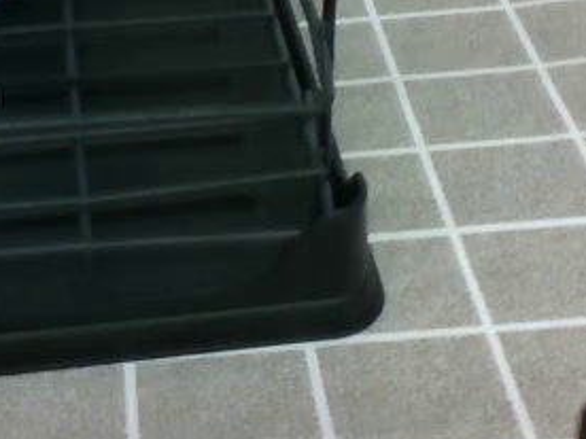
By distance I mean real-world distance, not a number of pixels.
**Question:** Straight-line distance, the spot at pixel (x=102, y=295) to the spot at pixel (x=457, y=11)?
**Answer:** around 15.0 centimeters

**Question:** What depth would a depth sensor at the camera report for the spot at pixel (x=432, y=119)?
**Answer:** around 33.6 centimeters

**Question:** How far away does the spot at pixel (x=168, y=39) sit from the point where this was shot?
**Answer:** around 34.1 centimeters

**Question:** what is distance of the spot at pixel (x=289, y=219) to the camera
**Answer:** around 29.6 centimeters

